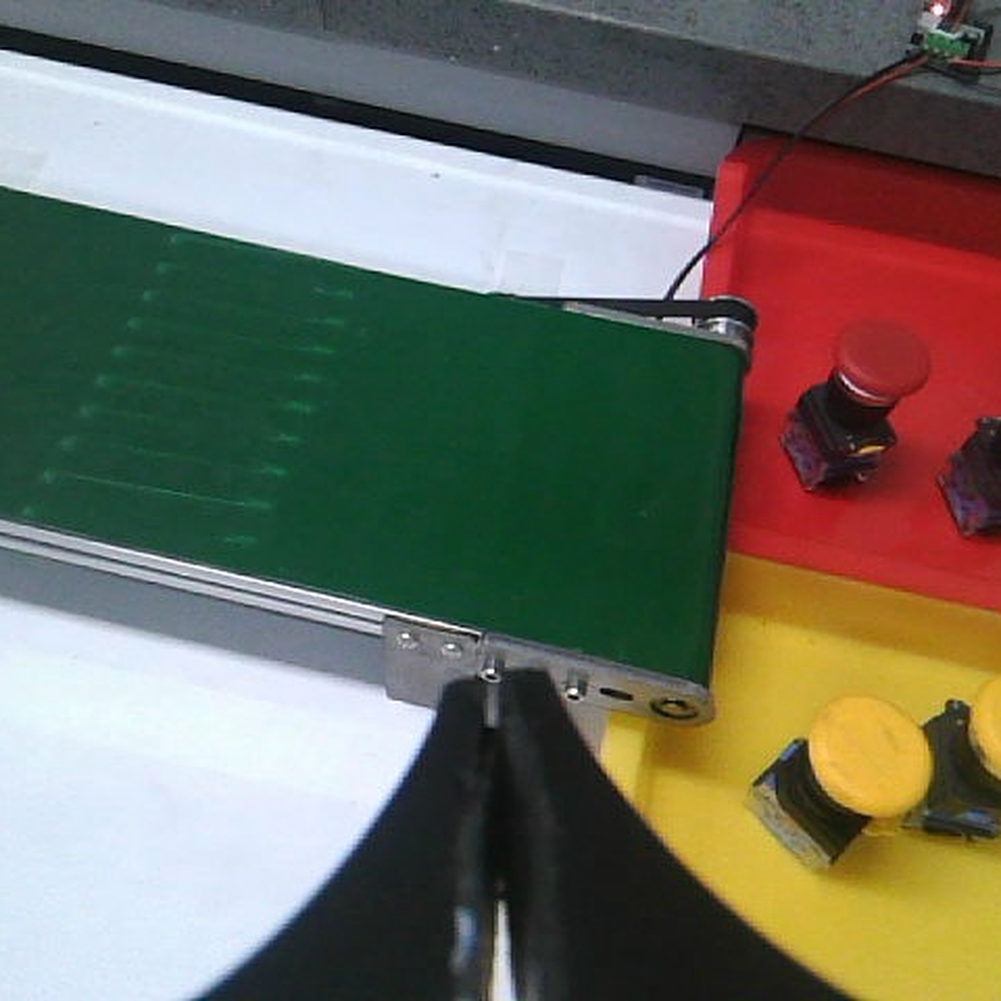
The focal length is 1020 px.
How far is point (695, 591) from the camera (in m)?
0.354
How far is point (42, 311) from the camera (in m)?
0.402
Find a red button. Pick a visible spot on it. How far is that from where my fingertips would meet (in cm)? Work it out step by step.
Where the fingertips would meet: at (513, 758), depth ~ 11.7 cm
Red button: at (881, 359), depth ~ 40.6 cm
Ahead = object depth - fingertip depth = 40.6 - 11.7 = 28.9 cm
Right of the fingertips ~ 15.2 cm
Down from the fingertips ~ -7.8 cm
Straight-line distance = sqrt(ahead**2 + right**2 + down**2) = sqrt(28.9**2 + 15.2**2 + (-7.8)**2) = 33.6 cm
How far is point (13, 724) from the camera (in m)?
0.386
